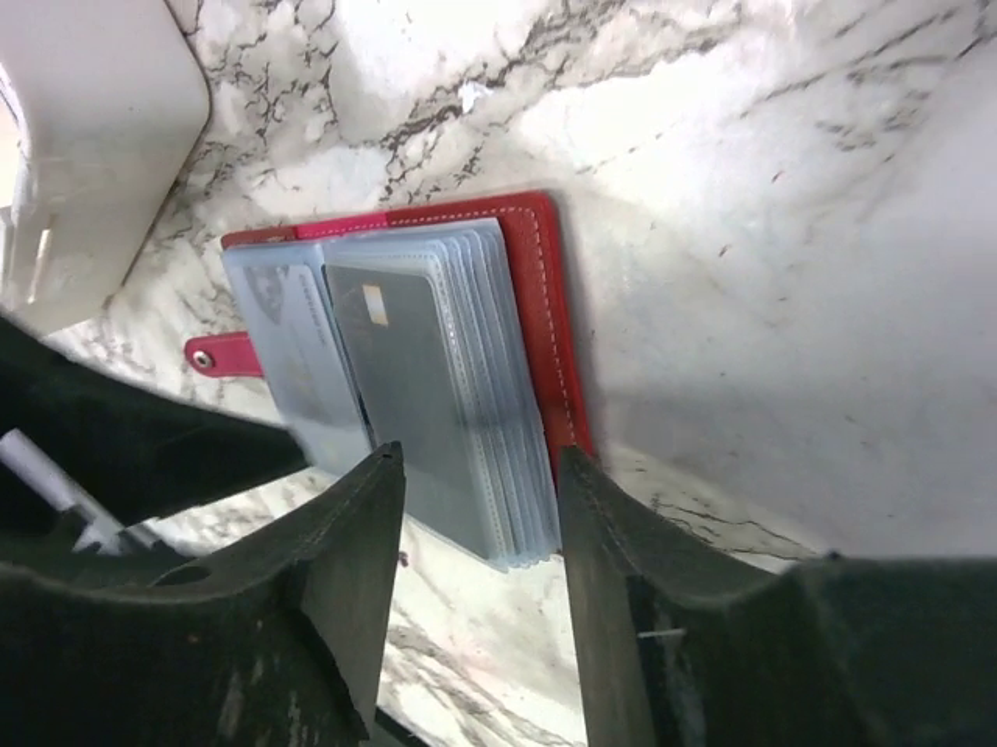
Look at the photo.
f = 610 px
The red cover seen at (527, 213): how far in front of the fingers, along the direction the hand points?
Around 3.5cm forward.
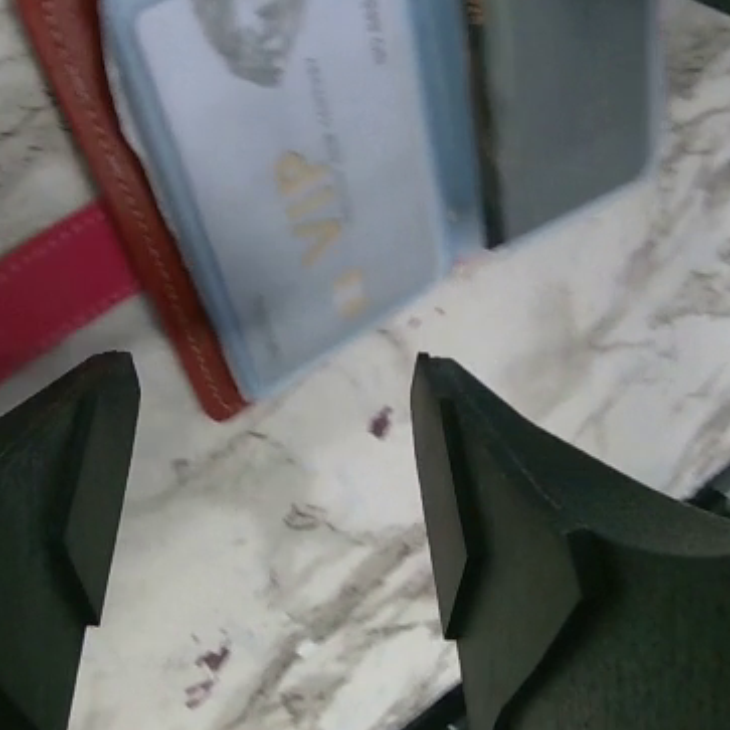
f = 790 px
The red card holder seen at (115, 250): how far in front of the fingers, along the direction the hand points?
Around 2.2cm forward.
